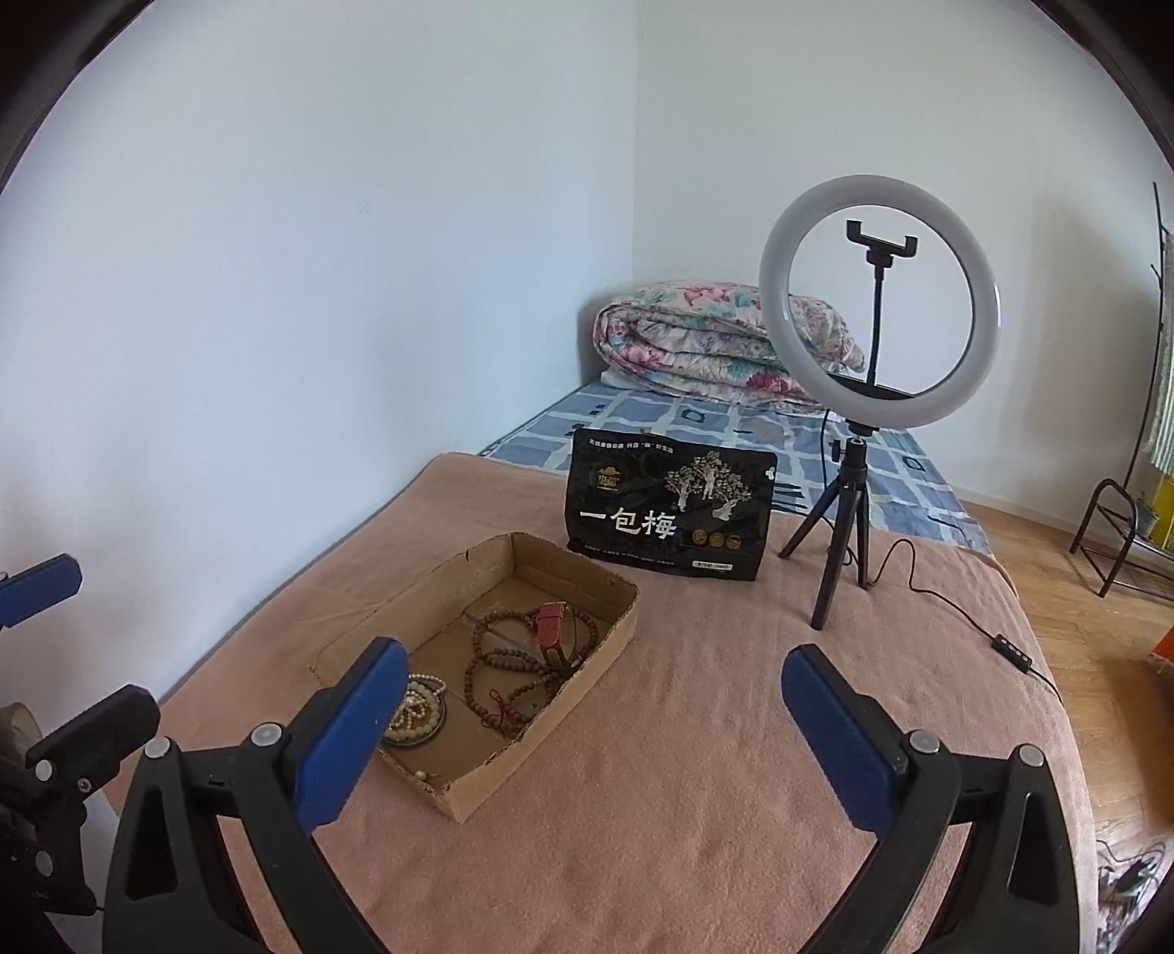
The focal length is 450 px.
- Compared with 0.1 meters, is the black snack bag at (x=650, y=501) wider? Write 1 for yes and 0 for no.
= 1
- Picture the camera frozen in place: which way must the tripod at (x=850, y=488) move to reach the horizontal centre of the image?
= left
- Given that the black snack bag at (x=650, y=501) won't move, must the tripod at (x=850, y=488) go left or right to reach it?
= left
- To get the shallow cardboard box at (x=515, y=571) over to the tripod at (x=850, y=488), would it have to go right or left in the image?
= right
